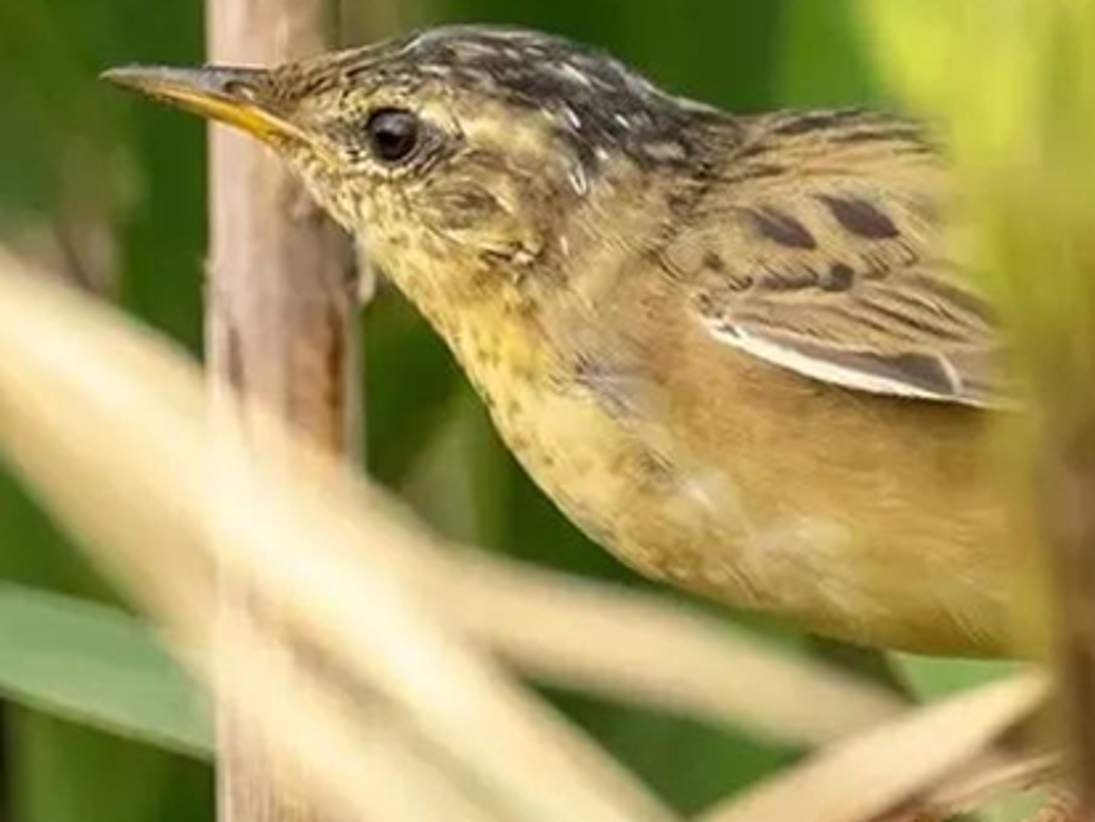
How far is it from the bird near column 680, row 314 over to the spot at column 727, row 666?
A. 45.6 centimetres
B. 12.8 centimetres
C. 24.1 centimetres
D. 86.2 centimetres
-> B
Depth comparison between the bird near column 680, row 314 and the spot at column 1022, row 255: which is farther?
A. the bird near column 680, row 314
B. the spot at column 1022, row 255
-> A
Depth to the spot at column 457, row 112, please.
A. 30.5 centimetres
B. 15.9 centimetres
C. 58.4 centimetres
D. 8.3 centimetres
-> A
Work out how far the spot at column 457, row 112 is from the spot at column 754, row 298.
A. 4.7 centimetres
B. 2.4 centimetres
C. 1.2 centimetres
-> B
